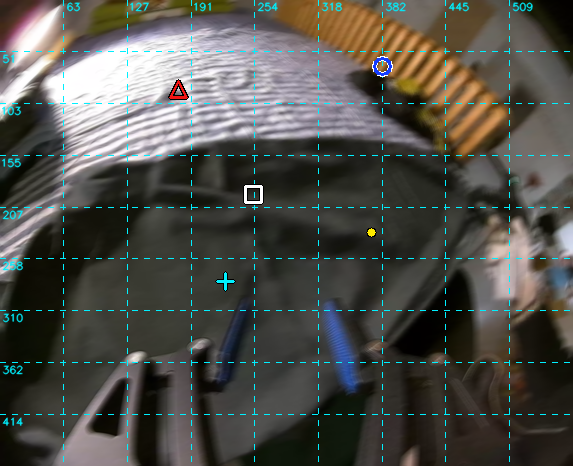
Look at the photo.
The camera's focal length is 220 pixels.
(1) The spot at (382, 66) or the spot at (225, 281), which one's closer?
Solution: The spot at (225, 281)
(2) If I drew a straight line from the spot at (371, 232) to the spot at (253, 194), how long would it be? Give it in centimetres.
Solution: 15.2 cm
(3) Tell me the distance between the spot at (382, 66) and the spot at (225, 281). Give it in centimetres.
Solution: 97.5 cm
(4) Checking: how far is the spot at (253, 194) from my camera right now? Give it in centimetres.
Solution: 24.0 cm
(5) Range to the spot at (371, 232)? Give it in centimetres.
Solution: 26.6 cm
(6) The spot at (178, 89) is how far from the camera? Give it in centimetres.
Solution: 28.7 cm
